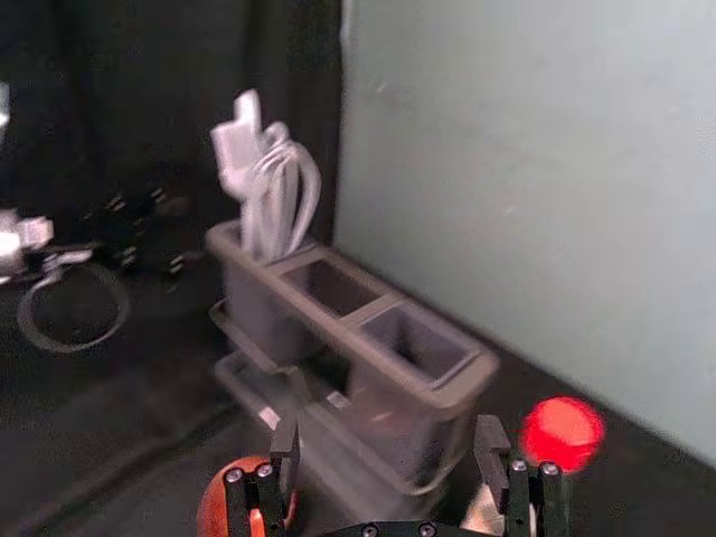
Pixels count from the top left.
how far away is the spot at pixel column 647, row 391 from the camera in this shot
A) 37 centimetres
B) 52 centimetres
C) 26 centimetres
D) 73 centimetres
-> D
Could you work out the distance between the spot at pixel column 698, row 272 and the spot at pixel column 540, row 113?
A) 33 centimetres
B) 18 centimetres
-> A
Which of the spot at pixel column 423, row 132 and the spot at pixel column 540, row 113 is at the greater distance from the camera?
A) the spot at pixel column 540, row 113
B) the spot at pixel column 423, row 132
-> B
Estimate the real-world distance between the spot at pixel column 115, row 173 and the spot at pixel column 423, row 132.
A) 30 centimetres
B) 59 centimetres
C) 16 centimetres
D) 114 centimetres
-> B
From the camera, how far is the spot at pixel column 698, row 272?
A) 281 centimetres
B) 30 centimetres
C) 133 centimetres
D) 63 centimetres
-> D
